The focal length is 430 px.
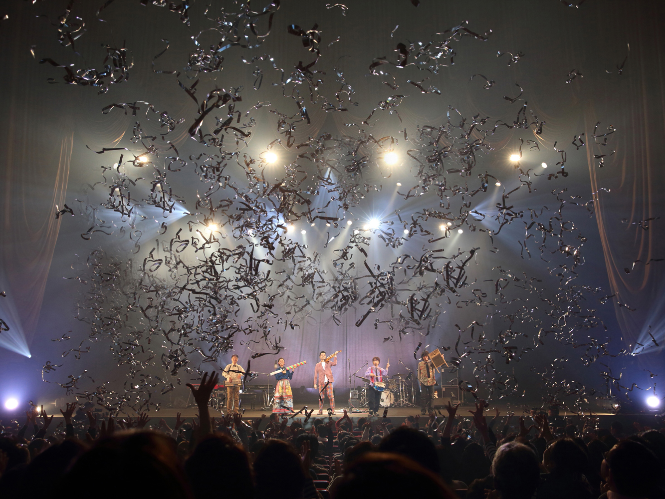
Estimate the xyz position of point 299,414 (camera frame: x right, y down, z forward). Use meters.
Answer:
(-0.86, 4.32, 11.15)

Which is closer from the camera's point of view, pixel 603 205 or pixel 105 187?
pixel 603 205

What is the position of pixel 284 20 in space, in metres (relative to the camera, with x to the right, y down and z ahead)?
(-0.66, -3.15, 5.87)

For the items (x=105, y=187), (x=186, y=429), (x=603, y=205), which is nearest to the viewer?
(x=186, y=429)

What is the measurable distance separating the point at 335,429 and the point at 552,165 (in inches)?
310

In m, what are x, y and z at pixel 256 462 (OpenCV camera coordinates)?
(-0.34, 0.94, 1.88)

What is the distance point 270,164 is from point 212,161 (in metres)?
1.36

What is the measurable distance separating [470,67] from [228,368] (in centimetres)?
866

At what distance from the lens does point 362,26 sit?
5916 mm

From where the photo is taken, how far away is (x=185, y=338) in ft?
46.1

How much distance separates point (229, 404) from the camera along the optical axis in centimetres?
1111

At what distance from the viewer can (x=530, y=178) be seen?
1169 cm

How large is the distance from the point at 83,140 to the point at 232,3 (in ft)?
15.9

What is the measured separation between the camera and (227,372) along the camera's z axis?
1035cm

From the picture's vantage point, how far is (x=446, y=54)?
642 centimetres

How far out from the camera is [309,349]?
16.1 m

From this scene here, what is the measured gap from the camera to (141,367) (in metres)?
13.4

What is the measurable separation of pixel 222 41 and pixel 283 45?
0.92m

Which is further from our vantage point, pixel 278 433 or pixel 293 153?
pixel 293 153

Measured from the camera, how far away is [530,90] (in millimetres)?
7233

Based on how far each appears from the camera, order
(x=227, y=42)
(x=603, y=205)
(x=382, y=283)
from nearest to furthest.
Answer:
(x=227, y=42) → (x=382, y=283) → (x=603, y=205)

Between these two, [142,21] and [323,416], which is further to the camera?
[323,416]

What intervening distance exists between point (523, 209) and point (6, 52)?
41.6 feet
